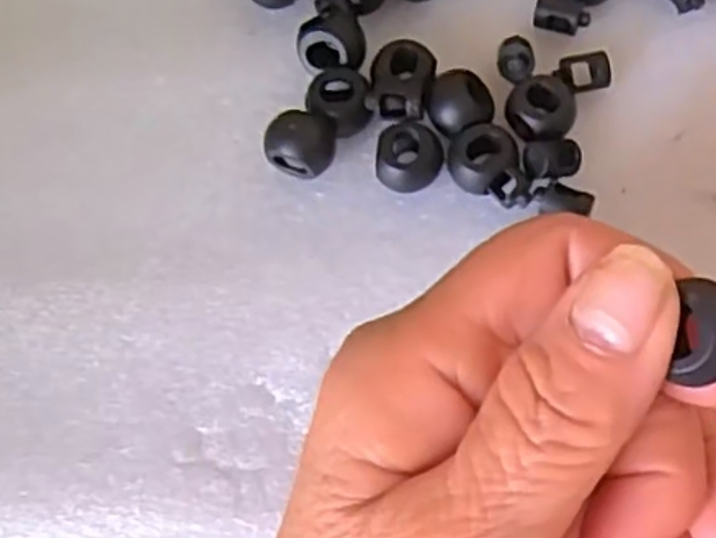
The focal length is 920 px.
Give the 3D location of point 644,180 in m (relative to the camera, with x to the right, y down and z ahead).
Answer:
(0.074, -0.023, 0.231)

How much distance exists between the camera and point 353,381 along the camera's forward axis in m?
0.156

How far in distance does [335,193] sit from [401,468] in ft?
0.344

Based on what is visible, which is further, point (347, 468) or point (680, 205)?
point (680, 205)

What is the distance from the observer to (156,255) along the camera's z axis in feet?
0.783

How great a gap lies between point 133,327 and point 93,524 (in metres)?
0.047

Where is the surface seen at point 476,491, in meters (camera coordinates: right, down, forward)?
(0.018, 0.034, 0.140)

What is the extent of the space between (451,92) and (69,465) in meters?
0.128

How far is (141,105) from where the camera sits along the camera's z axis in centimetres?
25.5

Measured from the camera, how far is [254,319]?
0.229m

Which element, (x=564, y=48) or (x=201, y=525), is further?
(x=564, y=48)

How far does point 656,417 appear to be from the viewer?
0.526ft

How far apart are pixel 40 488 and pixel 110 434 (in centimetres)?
2.0

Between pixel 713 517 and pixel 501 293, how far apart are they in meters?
0.059

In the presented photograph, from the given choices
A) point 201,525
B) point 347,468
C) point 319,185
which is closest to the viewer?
point 347,468

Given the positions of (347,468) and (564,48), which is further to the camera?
(564,48)

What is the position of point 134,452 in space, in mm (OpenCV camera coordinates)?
(-52, 43, 221)

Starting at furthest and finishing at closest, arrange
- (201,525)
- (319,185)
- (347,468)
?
(319,185)
(201,525)
(347,468)

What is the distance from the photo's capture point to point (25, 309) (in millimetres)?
237

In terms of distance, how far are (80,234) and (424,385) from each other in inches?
4.96

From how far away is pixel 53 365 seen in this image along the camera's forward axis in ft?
0.755

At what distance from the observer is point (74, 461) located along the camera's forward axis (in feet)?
0.730

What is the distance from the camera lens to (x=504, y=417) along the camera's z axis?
14.3 cm
